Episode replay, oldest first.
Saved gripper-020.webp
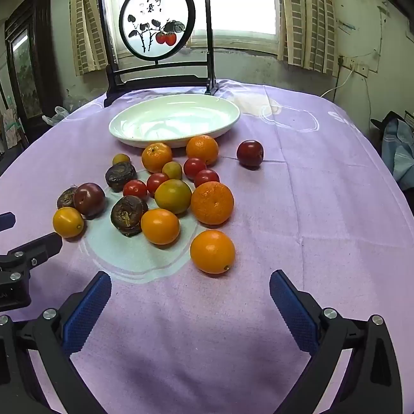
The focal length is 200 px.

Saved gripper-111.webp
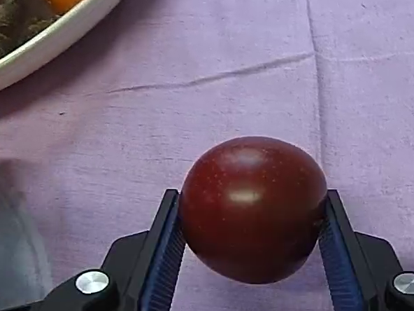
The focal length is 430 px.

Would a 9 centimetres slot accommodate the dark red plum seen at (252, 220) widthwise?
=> Yes
